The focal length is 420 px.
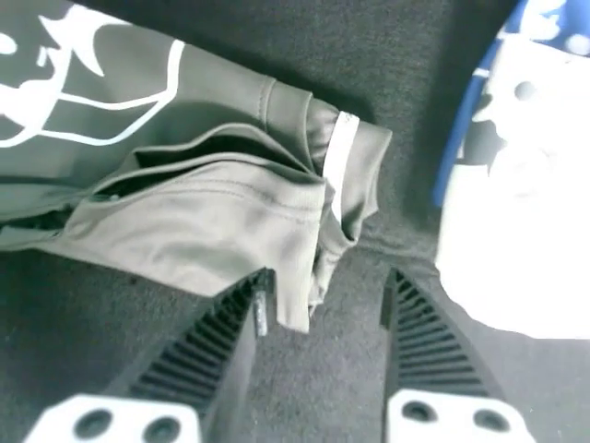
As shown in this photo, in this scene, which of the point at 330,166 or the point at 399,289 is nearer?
the point at 399,289

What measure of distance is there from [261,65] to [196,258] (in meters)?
0.107

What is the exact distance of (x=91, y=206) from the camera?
0.191 metres

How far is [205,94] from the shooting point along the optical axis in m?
0.206

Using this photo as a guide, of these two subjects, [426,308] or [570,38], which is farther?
[570,38]

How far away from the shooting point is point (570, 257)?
0.196m

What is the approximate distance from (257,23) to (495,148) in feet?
0.439

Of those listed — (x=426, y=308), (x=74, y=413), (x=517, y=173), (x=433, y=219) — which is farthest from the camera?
(x=433, y=219)

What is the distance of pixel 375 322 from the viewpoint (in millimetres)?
259

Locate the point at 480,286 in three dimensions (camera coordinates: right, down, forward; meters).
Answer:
(0.091, 0.034, 0.200)

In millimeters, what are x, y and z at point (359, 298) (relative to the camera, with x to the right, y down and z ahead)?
(42, 50, 255)

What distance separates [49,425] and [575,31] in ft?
0.860

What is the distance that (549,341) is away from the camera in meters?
0.266

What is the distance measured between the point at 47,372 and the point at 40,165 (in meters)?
0.132

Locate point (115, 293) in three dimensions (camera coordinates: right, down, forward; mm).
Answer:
(-104, 46, 250)

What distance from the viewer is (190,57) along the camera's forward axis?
203 millimetres

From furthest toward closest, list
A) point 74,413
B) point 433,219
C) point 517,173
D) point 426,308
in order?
point 433,219
point 517,173
point 426,308
point 74,413

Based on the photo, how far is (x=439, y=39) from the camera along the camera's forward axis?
224 millimetres

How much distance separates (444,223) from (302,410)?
0.153 metres

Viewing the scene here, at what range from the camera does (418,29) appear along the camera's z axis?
0.223 meters

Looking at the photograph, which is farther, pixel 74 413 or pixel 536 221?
pixel 536 221

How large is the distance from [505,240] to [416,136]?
0.243 ft

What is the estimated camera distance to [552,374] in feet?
0.888
